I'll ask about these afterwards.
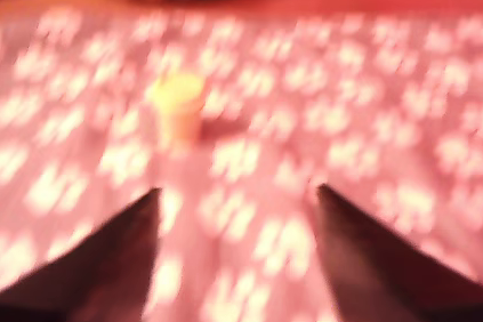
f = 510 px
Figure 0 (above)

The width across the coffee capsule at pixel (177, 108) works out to 3 centimeters.
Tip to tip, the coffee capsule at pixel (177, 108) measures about 5 centimeters.
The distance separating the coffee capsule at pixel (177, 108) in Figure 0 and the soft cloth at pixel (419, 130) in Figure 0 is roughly 17 centimeters.
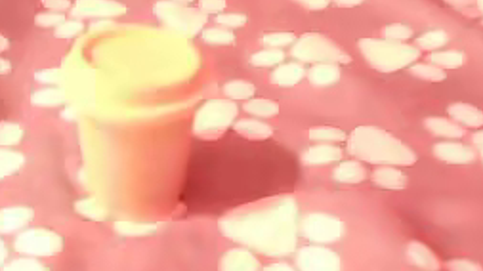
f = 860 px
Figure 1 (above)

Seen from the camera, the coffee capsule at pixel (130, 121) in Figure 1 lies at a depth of 19 centimeters.
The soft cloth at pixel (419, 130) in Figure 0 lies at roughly 35 centimeters from the camera.
